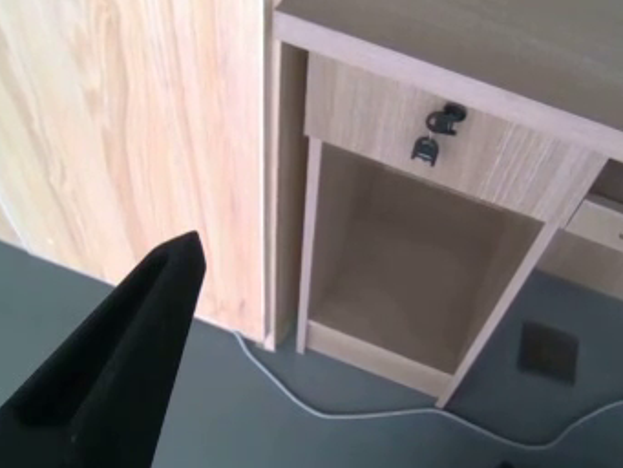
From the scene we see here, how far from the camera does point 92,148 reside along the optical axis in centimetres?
76.1

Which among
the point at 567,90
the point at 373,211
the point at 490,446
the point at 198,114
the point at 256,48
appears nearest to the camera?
the point at 567,90

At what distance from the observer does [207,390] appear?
1020mm

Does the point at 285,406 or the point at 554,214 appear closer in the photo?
the point at 554,214

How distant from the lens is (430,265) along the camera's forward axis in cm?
104.0

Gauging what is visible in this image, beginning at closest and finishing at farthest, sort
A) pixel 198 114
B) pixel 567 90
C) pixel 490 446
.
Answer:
pixel 567 90 → pixel 198 114 → pixel 490 446

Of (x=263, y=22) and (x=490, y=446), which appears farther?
(x=490, y=446)

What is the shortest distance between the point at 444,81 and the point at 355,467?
0.680 m

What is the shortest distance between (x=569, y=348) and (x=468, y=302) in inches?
10.25

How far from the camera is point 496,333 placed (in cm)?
109.8

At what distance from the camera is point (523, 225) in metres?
0.723

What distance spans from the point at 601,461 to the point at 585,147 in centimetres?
71.6

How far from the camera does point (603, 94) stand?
49.5 cm

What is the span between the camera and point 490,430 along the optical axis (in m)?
0.989

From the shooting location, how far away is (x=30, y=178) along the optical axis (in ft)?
2.848

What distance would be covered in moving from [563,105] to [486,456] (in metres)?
0.688

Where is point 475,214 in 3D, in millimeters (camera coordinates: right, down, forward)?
(313, -35, 1119)

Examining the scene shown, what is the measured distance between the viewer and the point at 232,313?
95.4 centimetres

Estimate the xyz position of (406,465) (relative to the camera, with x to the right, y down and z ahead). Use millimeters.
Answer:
(156, 381, 954)

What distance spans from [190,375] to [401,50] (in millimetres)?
723

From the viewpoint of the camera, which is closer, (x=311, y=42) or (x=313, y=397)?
(x=311, y=42)

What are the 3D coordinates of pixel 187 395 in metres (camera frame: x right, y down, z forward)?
(-0.206, 0.272, 1.015)

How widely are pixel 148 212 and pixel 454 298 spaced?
19.99 inches
